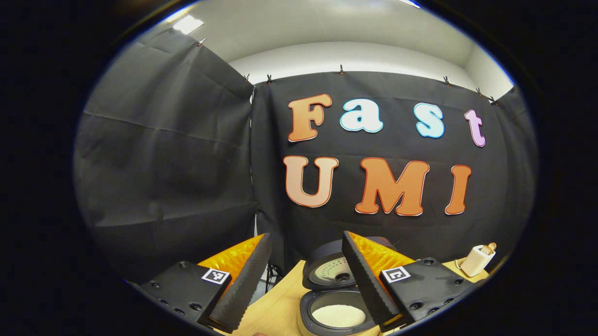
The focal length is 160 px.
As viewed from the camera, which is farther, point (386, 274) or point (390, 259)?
point (390, 259)

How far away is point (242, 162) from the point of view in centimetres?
91.7

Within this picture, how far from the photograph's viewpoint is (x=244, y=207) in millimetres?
865

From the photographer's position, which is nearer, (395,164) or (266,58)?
(395,164)

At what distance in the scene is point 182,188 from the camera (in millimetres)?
510

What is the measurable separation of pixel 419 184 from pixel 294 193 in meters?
0.685

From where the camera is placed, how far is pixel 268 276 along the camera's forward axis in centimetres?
98.4

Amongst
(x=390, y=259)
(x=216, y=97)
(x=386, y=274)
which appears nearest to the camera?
(x=386, y=274)

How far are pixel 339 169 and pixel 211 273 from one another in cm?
76.2

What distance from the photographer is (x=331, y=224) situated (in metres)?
0.777

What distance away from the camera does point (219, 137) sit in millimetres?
742

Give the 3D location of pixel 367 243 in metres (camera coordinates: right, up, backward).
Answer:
(0.060, -0.076, -0.114)

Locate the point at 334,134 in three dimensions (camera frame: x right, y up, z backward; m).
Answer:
(0.191, 0.203, -0.808)

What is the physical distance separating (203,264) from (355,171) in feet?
2.486

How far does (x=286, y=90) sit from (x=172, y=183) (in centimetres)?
93.3

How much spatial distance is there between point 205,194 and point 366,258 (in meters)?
0.725

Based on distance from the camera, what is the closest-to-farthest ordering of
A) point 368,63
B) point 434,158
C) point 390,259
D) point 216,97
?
point 390,259 → point 434,158 → point 216,97 → point 368,63

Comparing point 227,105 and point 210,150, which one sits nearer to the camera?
point 210,150

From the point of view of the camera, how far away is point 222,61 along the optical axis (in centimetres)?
65.2

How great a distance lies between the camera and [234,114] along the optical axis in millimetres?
861

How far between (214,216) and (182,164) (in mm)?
323

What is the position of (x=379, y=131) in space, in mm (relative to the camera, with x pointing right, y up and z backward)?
(418, 220, -716)

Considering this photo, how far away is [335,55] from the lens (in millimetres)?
878
